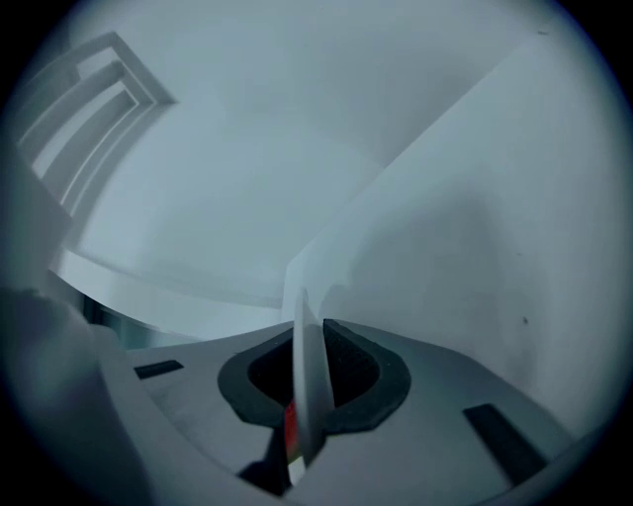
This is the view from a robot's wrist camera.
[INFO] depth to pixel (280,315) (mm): 383
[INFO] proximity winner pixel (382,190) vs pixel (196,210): pixel (382,190)
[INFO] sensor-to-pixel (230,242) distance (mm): 412
